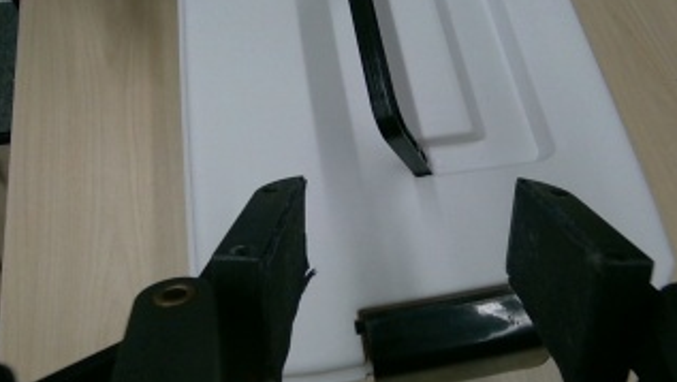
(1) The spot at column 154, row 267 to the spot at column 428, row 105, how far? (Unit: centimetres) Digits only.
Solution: 21.1
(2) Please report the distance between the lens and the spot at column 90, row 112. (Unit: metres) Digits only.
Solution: 0.345
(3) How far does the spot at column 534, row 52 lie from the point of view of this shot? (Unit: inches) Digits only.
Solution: 7.8
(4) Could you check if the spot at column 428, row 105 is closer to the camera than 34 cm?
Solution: yes
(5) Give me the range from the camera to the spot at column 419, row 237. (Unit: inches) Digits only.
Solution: 6.6
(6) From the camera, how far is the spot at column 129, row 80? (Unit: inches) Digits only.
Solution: 13.9
